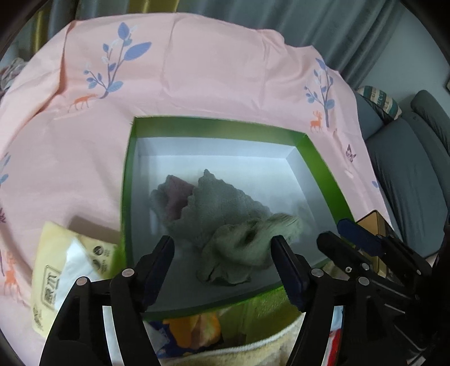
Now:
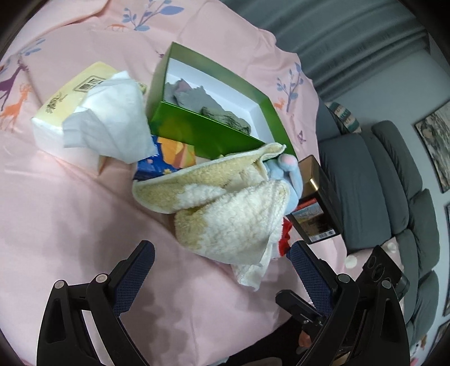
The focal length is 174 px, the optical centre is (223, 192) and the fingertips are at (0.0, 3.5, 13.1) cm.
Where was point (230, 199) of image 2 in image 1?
out of view
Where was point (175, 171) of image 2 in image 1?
[196, 352]
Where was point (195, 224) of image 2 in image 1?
out of view
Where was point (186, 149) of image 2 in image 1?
[203, 319]
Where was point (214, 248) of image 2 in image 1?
out of view
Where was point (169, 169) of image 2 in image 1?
[188, 351]
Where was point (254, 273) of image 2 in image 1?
out of view
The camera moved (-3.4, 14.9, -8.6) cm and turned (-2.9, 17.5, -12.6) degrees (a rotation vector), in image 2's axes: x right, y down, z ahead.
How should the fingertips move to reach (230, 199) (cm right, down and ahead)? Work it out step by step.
Same point in image 1: out of view, so can't triangulate
Depth by eye ~ 13.7 cm
Right of the camera = (x - centre x) * depth / focal length = (230 - 223) * 13.7 / 174 = 0.6 cm
Down from the camera = (y - centre y) * depth / focal length = (199 - 192) * 13.7 / 174 = 0.6 cm
From the fingertips = (right, down, depth) - fingertips = (0.6, 0.6, 13.7) - (0.0, 3.5, 13.1) = (0.6, -2.9, 0.6) cm
Would closing now pinch that exact spot? no
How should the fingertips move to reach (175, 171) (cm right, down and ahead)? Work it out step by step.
Same point in image 1: (196, 352)
Lens distortion: too large to triangulate
Depth by eye ~ 18.1 cm
Right of the camera ~ -5.2 cm
Down from the camera ~ -2.3 cm
From the fingertips = (right, down, depth) - fingertips = (-5.2, -2.3, 18.1) - (0.0, 3.5, 13.1) = (-5.2, -5.8, 5.0) cm
Would closing now pinch that exact spot? no
